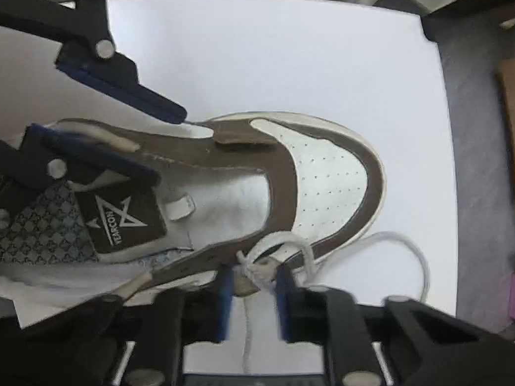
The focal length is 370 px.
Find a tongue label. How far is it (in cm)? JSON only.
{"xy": [122, 216], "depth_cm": 19.2}
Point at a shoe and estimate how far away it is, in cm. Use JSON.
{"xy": [224, 182], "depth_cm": 18.8}
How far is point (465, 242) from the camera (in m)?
0.783
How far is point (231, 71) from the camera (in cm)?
25.7
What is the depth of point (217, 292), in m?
0.101
